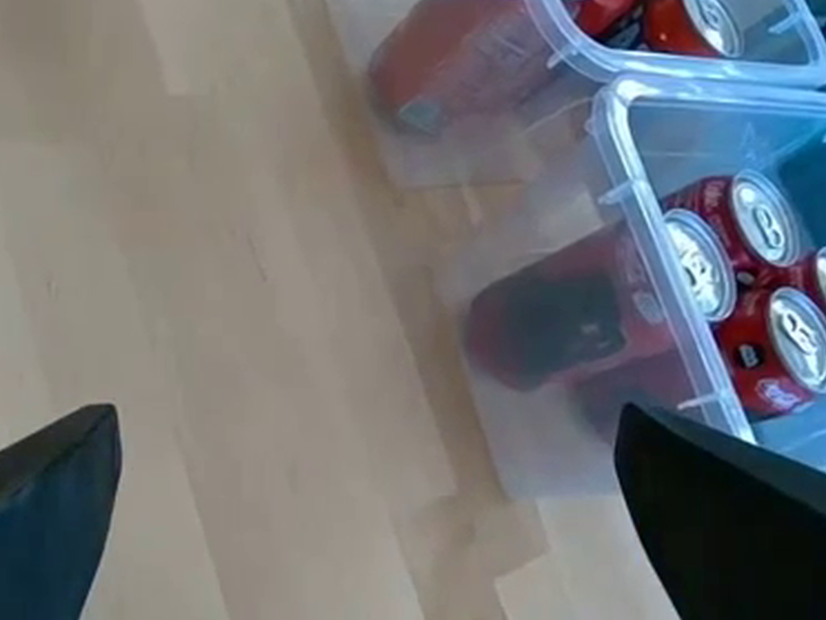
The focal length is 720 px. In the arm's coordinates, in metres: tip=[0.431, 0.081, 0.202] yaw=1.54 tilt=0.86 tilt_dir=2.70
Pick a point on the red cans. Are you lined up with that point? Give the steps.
Red cans: at (749, 350)
Spot straight below the gripper: (116, 564)
Offset right in the picture ≈ 0.273 m
Offset up in the picture ≈ 0.101 m
Picture right, in the arm's axes = (cos(yaw), sin(yaw)) = (cos(1.54), sin(1.54)) = (0.031, 1.000)
Picture up, in the arm's axes = (-sin(yaw), cos(yaw)) = (-1.000, 0.031)
Move = offset right × picture right + offset up × picture up = 0.273 × (0.031, 1.000) + 0.101 × (-1.000, 0.031) = (-0.093, 0.276) m
Target = tip + move = (0.431, 0.081) + (-0.093, 0.276) = (0.338, 0.357) m
Length of the move = √((-0.093)² + 0.276²) = 0.291 m
Lined up (within 0.02 m)? 0.291 ≥ 0.02, so no
